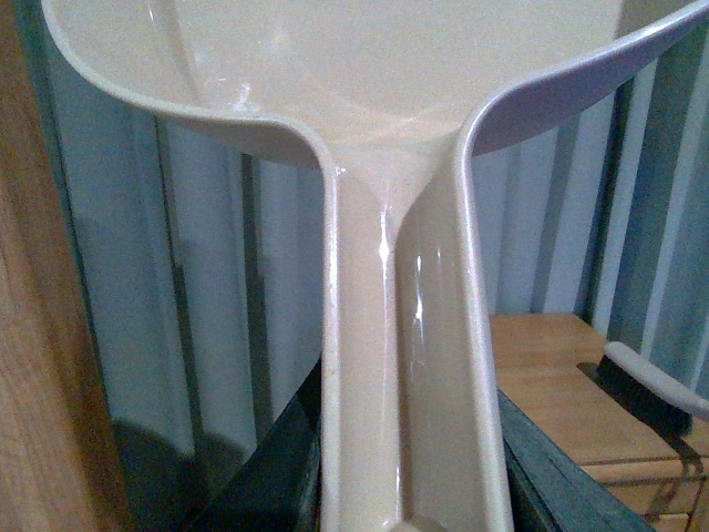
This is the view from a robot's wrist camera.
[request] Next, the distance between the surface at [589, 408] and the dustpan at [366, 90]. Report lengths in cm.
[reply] Estimated: 61.7 cm.
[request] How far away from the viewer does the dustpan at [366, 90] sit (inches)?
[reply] It's 6.7 in away.
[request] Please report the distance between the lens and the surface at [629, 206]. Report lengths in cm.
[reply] Somewhere near 81.3 cm.
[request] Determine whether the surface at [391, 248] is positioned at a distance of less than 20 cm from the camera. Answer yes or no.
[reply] Yes
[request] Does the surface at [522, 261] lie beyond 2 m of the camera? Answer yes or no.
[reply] No
